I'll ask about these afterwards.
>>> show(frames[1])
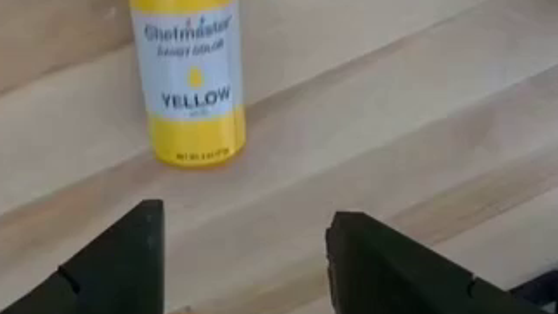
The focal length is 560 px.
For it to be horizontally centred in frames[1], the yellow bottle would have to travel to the right.
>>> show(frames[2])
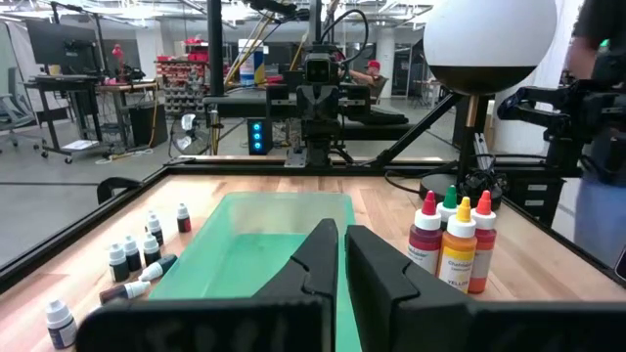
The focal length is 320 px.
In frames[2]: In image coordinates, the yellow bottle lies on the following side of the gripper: right.
